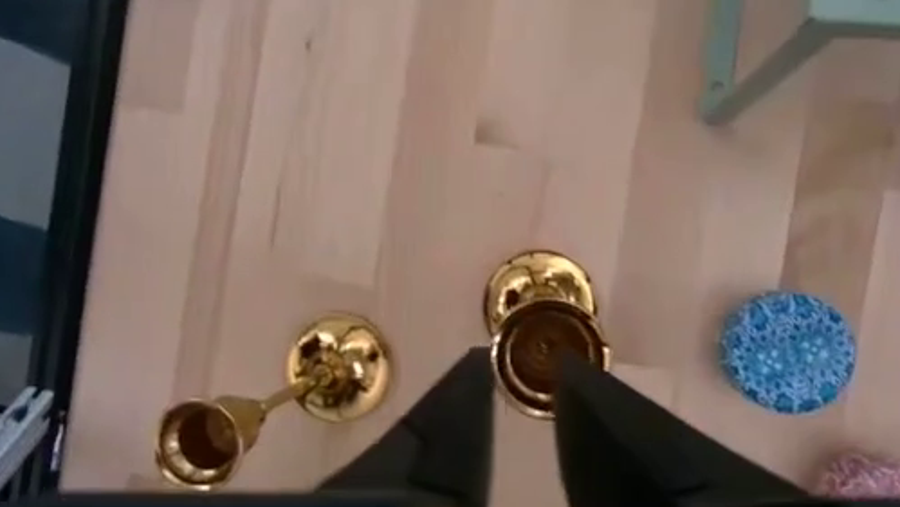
If the camera image were accidentally flipped horizontally once, which side of the gripper would the round pink patterned disc near column 863, row 477 be on, right or left?
left

Rotating the image by a half turn, which half holds the round pink patterned disc near column 863, row 477, right or left?
left

